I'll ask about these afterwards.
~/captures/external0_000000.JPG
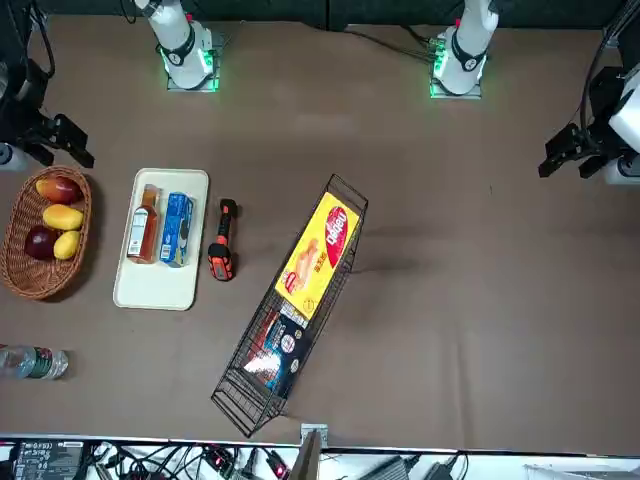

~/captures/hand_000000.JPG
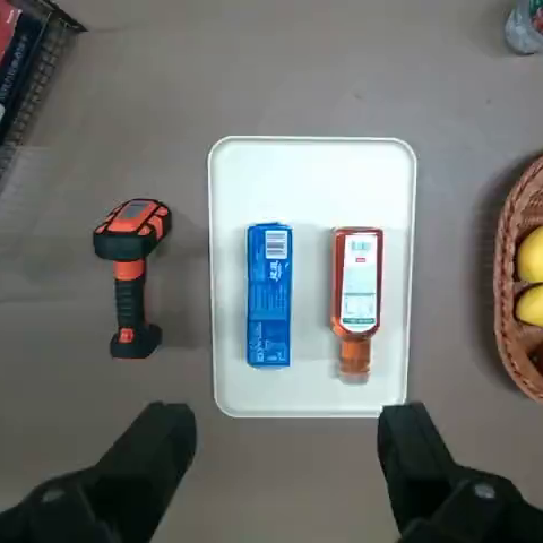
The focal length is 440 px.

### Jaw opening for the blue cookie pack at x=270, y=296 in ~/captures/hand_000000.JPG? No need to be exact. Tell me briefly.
Probably around 2 inches.

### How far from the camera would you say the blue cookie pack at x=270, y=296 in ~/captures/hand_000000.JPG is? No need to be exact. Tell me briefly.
The depth is 21 inches.

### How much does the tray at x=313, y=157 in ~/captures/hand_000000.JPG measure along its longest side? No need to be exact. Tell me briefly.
Maybe 15 inches.

